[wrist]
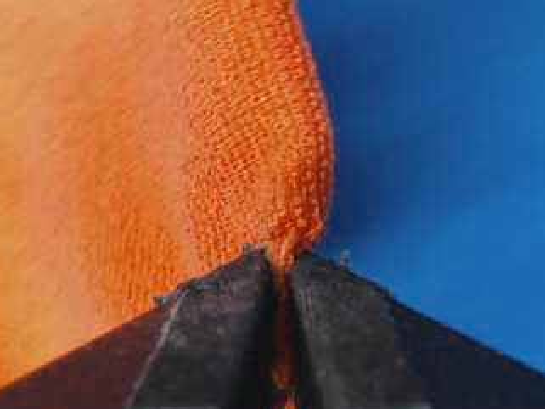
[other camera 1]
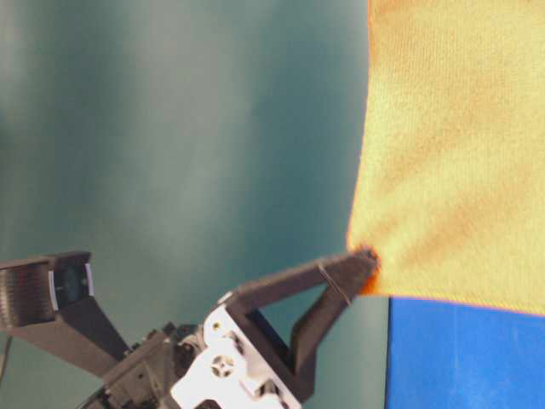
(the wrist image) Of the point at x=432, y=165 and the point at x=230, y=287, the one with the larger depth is the point at x=432, y=165.
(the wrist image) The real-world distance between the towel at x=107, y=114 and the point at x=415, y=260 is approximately 0.08 m.
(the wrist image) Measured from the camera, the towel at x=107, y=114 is 0.26 m away.
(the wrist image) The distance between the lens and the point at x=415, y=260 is 0.27 m.
